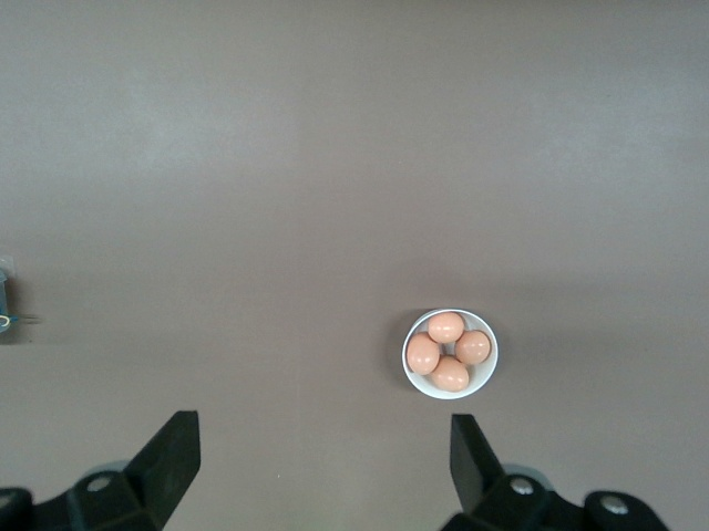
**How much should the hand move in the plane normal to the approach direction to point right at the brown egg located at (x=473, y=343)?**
right 15.8 cm, down 7.7 cm

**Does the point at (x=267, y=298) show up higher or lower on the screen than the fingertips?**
higher

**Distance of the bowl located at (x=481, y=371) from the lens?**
54.4 cm

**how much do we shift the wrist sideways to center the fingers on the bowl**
right 17.2 cm

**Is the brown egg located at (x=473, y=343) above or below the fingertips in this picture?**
above

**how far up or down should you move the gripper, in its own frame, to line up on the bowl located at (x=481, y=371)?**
down 11.6 cm

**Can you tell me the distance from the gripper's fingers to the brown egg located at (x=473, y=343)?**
40.0 cm

